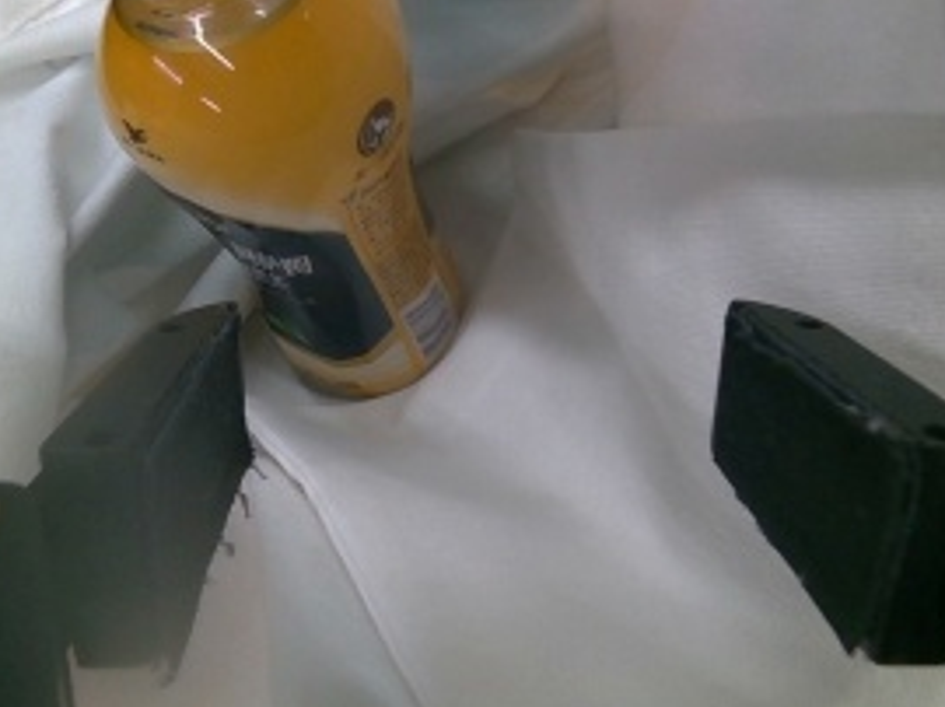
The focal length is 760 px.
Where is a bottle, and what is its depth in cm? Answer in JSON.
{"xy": [253, 75], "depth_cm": 12.8}
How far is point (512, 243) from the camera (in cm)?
24.2
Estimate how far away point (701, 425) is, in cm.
14.6
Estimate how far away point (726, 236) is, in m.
0.138
